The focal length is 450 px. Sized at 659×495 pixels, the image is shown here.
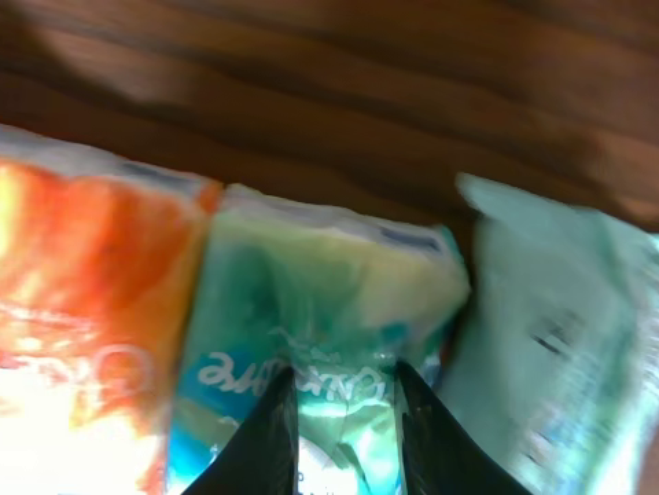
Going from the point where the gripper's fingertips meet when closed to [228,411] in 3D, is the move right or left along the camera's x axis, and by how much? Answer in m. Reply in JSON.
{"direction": "left", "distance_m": 0.019}

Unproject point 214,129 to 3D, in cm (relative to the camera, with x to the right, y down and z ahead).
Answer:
(-2.5, -2.6, 9.7)

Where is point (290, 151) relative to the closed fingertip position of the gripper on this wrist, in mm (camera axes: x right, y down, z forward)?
(-8, -56, 6)

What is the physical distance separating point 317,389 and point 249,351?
1.5 cm

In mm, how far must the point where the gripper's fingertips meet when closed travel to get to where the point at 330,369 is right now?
15

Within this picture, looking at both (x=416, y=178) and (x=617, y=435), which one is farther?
(x=416, y=178)

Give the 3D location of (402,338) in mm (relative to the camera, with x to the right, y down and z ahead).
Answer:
(14, 17, 85)

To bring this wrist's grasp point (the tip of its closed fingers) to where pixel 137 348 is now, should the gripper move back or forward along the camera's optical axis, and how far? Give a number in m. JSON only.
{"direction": "back", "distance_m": 0.018}

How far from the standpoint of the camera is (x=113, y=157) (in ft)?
0.286

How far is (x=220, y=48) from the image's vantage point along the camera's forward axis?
93mm

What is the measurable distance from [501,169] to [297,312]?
2.48 inches

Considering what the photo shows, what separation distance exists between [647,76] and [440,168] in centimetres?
5.6

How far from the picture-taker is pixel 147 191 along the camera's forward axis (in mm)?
71

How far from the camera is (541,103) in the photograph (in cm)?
10.5

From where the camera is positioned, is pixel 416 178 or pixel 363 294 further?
pixel 416 178

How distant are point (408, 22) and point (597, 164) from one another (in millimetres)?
60

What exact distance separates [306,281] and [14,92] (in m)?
0.072

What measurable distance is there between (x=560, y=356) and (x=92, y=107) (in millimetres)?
103

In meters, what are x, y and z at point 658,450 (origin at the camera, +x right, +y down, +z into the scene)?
(0.106, 0.065, 0.142)

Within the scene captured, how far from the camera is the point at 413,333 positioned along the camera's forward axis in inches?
3.36

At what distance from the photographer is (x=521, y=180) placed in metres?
0.110

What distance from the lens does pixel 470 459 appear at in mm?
60

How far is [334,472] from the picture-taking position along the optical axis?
89 mm

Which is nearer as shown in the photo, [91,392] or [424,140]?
[91,392]

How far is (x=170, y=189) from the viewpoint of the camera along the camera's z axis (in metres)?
0.075
